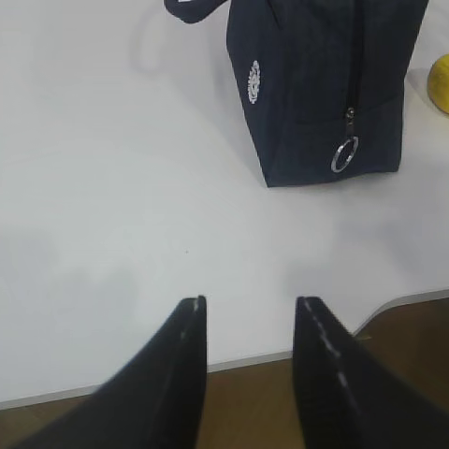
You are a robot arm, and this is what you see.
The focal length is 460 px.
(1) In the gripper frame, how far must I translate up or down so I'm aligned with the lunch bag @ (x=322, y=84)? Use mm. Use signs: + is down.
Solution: -43
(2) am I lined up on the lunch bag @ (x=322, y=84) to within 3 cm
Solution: No
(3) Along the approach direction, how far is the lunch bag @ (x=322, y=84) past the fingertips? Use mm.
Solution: 220
